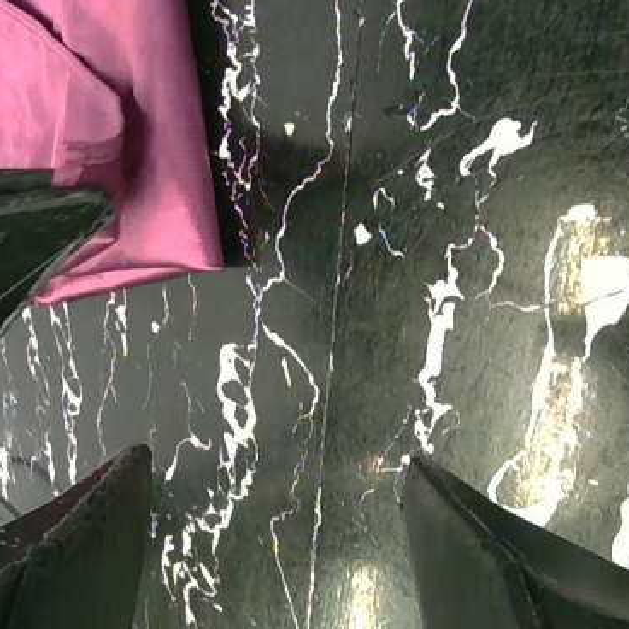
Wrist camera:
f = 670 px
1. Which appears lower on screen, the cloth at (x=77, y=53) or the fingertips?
the fingertips
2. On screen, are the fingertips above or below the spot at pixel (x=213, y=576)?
above
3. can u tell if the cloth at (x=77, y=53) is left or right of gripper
left
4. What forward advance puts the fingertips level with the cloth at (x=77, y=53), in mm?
240
